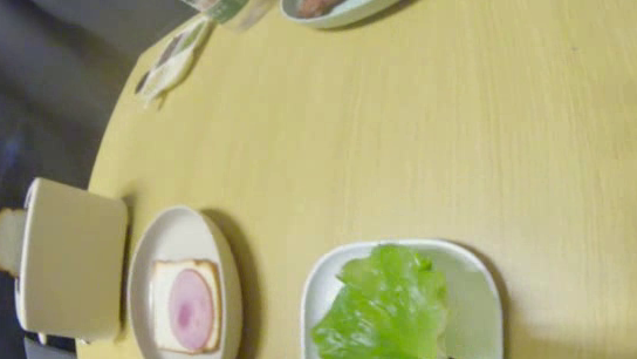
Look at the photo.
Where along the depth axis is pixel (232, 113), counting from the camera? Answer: I'd say 17.3 inches.
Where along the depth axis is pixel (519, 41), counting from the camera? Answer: I'd say 9.9 inches.
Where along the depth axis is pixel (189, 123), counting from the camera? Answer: I'd say 19.9 inches.
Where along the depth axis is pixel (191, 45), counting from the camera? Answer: I'd say 23.2 inches.
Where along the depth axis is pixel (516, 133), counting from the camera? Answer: I'd say 8.9 inches.
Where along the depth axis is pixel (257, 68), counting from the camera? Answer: I'd say 17.7 inches.
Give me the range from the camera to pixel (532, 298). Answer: Roughly 7.2 inches.
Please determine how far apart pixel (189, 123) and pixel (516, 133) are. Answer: Straight line: 16.5 inches.
